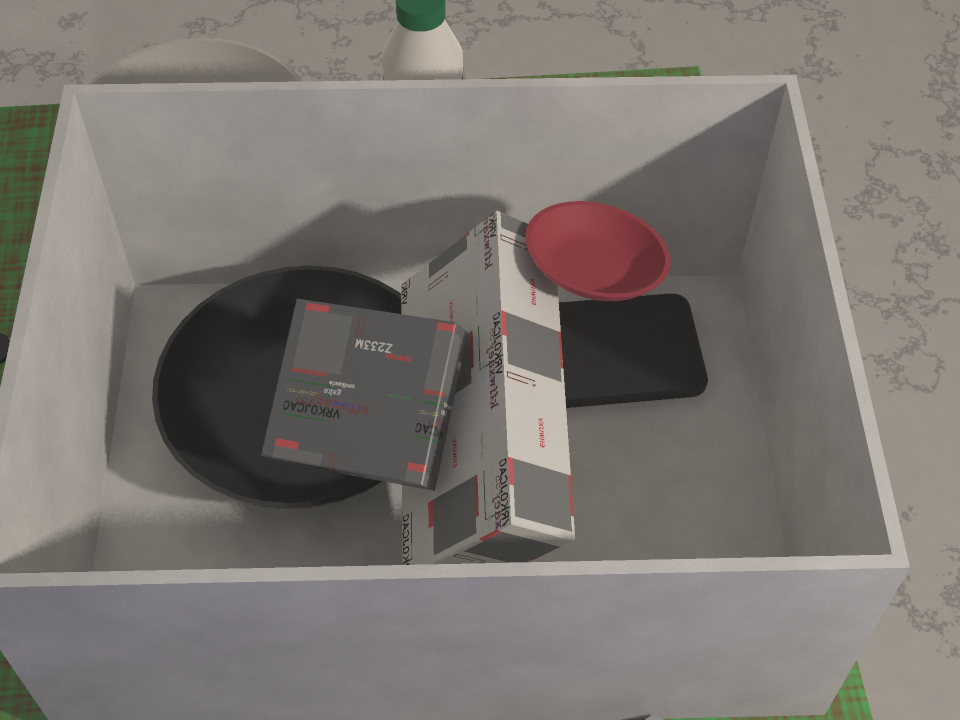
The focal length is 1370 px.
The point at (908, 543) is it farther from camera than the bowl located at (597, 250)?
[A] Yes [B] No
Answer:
A
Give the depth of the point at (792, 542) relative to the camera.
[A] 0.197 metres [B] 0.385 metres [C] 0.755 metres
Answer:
C
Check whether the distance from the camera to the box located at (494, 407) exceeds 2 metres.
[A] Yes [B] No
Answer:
B
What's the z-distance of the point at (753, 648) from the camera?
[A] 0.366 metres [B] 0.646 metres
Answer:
B
